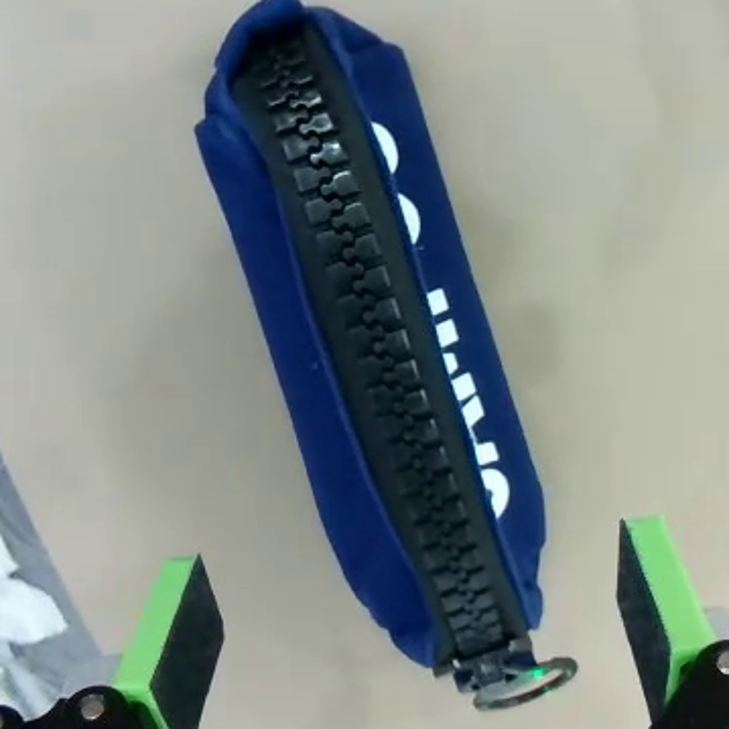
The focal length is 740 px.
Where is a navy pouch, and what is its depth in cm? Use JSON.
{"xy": [311, 133], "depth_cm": 17.2}
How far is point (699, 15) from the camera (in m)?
0.240
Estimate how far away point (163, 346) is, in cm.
27.8
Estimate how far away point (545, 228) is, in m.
0.264
